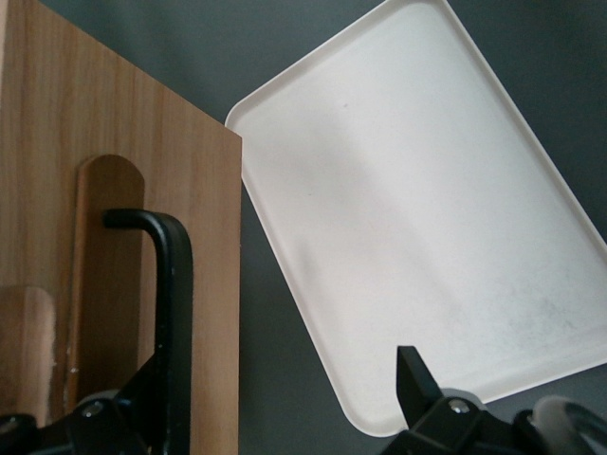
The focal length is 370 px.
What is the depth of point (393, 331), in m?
0.356
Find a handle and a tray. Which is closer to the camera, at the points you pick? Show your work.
Handle: at (175, 283), depth ≈ 12.6 cm
Tray: at (417, 190), depth ≈ 35.7 cm
Compare the depths: 12.6 < 35.7
Answer: handle
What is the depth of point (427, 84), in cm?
35.9
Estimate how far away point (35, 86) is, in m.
0.127
